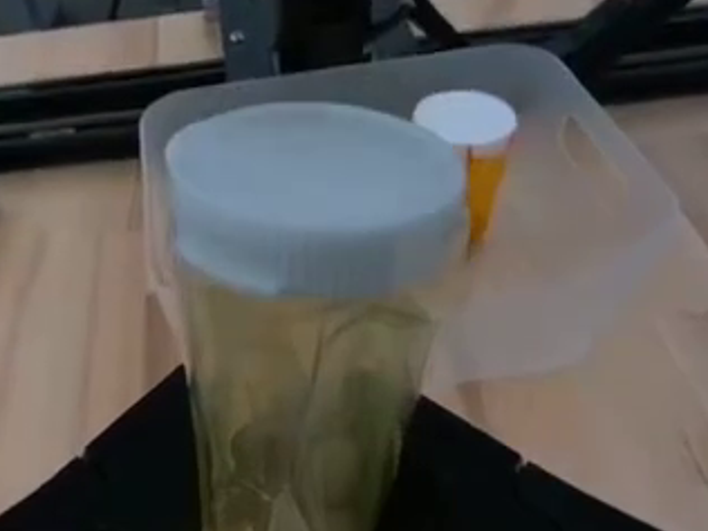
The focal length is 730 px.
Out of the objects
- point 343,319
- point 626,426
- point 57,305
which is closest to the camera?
point 343,319

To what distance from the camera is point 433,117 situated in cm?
33.8

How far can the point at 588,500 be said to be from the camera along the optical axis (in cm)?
7.1

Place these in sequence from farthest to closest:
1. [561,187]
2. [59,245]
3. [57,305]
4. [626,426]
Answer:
[561,187] > [59,245] > [57,305] > [626,426]

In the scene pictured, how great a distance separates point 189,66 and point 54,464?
28.5 cm

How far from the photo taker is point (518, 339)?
1.087 feet

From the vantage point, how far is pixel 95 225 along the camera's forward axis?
0.39 metres

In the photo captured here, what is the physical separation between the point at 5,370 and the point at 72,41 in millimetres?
310

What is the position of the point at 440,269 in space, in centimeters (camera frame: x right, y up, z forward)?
(0.7, 0.0, 6.6)

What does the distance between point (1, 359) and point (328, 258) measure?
30.8 cm

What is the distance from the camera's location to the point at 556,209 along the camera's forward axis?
1.299ft

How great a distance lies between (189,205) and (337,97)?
296mm

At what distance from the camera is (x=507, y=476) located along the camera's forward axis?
75 millimetres

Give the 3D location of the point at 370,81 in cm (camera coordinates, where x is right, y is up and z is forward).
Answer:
(0.6, 8.7, 35.1)

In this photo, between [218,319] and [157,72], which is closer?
[218,319]

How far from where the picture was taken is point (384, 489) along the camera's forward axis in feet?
0.28

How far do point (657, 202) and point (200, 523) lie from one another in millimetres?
253

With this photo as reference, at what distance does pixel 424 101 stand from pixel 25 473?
0.791 feet

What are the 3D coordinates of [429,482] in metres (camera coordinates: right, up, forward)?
(0.008, -0.023, 0.078)

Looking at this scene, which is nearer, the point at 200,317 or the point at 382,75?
the point at 200,317

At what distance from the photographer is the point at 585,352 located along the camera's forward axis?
1.101 ft

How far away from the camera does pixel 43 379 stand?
0.31m

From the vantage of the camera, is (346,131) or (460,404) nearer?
(346,131)
